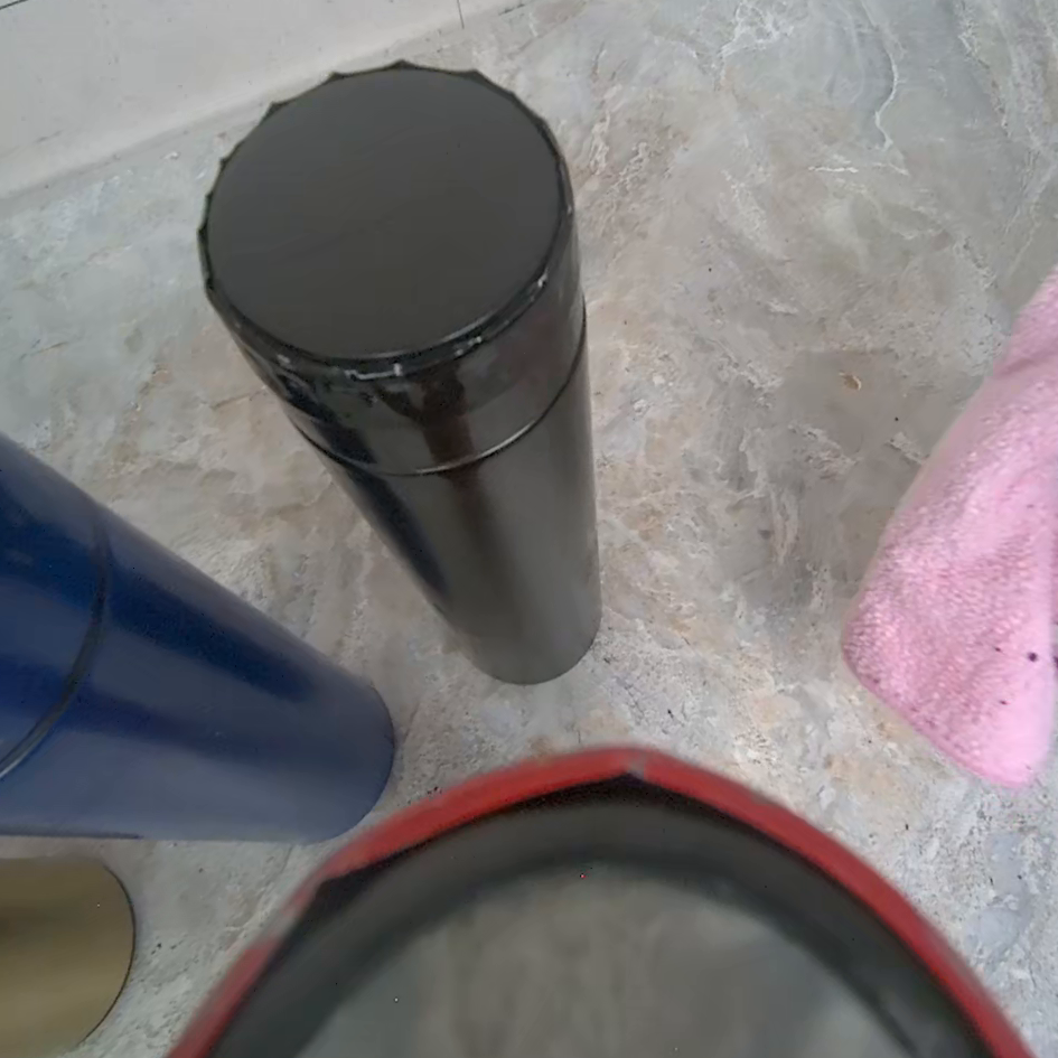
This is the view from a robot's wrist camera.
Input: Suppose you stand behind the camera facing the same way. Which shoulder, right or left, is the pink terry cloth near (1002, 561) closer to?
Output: Right.
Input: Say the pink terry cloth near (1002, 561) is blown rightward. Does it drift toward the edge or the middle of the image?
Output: The edge.
